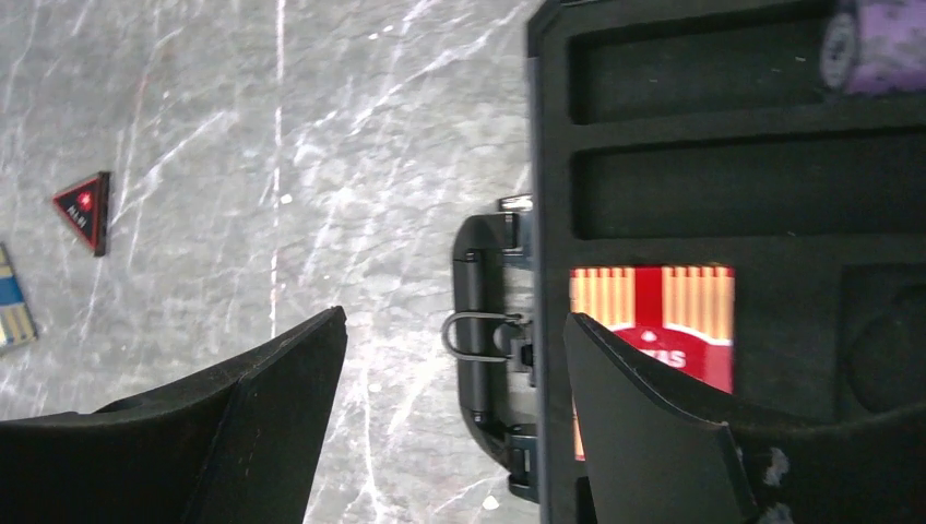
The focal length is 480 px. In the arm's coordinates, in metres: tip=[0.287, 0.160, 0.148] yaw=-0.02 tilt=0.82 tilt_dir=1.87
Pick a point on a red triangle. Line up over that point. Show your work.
Red triangle: at (82, 202)
Spot straight below the gripper: (537, 269)
Error right in the image: about -0.363 m
Error up in the image: about 0.041 m
Image right, in the arm's axes = (cos(yaw), sin(yaw)) = (cos(-0.02), sin(-0.02)) = (1.000, -0.020)
Image up, in the arm's axes = (-sin(yaw), cos(yaw)) = (0.020, 1.000)
Move = error right * image right + error up * image up = -0.363 * (1.000, -0.020) + 0.041 * (0.020, 1.000) = (-0.362, 0.048) m
Target = tip + move = (0.287, 0.160) + (-0.362, 0.048) = (-0.075, 0.208) m
Length of the move = sqrt((-0.362)^2 + 0.048^2) = 0.365 m
Lined up before moving (within 0.02 m)? 0.365 >= 0.02, so no
